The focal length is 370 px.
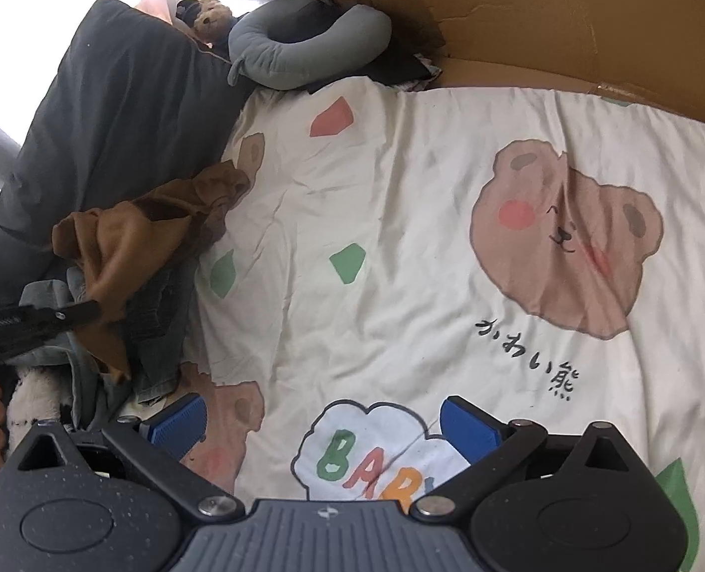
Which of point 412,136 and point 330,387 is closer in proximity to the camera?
point 330,387

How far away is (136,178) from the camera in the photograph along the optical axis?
59.0 cm

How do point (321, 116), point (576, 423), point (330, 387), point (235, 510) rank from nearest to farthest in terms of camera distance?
point (235, 510) → point (576, 423) → point (330, 387) → point (321, 116)

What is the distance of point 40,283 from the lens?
51.6cm

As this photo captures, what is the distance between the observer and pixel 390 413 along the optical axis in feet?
0.972

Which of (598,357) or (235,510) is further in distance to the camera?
(598,357)

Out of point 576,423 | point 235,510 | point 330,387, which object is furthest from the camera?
point 330,387

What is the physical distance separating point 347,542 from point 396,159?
1.475 ft

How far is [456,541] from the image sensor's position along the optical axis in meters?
0.045

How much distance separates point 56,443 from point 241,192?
58.3 cm

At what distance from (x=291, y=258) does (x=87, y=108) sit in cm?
51.3

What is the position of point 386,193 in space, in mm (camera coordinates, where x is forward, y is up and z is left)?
(428, 110, -41)

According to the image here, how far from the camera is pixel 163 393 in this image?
462mm

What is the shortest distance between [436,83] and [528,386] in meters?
0.526

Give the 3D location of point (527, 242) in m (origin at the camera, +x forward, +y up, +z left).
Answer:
(0.306, 0.041, -0.158)

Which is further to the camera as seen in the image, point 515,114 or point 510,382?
point 515,114

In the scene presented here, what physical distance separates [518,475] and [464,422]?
0.131ft

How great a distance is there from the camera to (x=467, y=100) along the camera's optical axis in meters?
0.445

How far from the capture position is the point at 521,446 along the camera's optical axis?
2.99 inches

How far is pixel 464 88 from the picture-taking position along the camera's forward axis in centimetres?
46.2

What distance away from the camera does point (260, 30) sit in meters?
0.562

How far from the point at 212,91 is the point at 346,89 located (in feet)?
0.875

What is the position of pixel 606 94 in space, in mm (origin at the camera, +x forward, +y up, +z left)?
(359, 265, -343)
